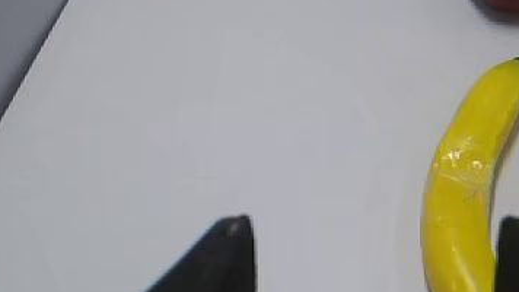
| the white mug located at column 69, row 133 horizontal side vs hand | not in frame |
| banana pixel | column 470, row 206 |
